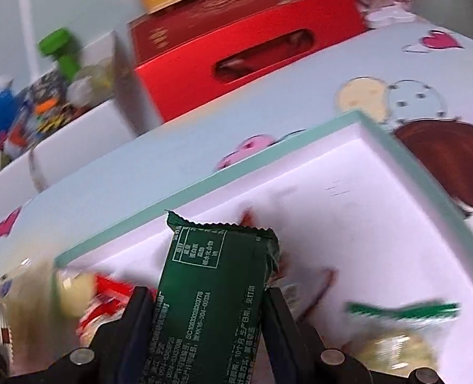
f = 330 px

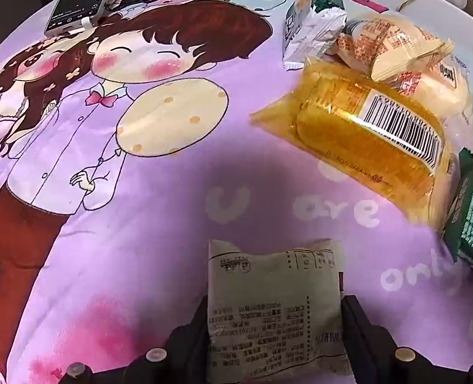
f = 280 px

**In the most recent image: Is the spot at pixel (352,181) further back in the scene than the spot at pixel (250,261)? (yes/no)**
Yes.

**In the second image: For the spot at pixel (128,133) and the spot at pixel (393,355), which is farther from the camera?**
The spot at pixel (128,133).

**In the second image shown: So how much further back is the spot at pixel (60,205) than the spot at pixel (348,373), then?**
0.041 m.

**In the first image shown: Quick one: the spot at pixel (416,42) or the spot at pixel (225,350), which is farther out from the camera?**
The spot at pixel (416,42).

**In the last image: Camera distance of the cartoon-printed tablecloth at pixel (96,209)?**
0.140 m.

